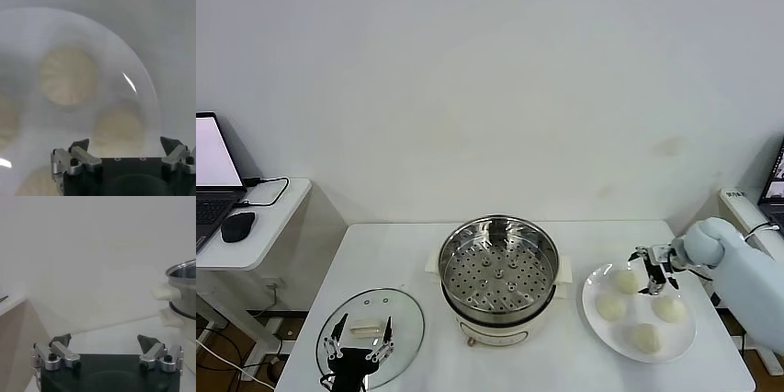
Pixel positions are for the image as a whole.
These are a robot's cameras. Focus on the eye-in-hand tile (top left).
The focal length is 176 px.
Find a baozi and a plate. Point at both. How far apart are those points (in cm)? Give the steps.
Baozi: at (67, 75), depth ~ 25.2 cm
Plate: at (143, 85), depth ~ 27.6 cm
Offset in the image plane ~ 11.3 cm
Depth offset = 27.6 - 25.2 = 2.4 cm
Straight-line distance = sqrt(offset in the image plane**2 + depth offset**2) = sqrt(11.3**2 + 2.4**2) = 11.6 cm
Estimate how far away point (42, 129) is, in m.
0.240
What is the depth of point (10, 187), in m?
0.224
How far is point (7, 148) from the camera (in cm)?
22.4
